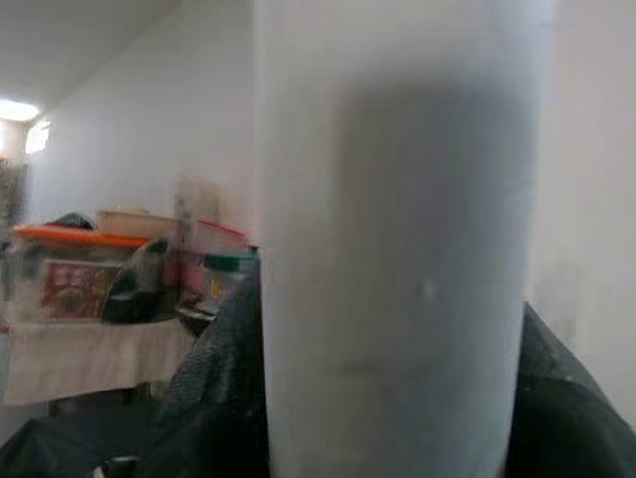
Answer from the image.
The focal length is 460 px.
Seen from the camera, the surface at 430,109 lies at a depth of 5 cm.
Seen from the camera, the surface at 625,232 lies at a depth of 80 cm.
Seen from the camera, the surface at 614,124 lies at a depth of 82 cm.
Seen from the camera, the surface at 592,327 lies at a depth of 83 cm.
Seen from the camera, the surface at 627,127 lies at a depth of 81 cm.
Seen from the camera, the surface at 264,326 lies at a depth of 6 cm.
